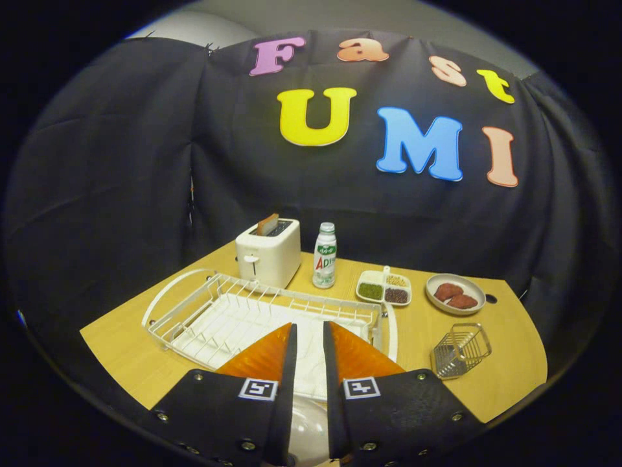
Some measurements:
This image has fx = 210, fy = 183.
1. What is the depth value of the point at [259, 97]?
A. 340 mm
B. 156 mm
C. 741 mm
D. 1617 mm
C
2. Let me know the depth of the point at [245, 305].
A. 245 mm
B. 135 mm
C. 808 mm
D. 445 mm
D
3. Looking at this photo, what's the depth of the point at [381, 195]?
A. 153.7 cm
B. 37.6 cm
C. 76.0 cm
C
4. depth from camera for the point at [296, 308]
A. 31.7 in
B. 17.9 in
B
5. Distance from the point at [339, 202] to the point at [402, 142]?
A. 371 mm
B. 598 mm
A
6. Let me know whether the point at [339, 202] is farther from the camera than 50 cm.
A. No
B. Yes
B
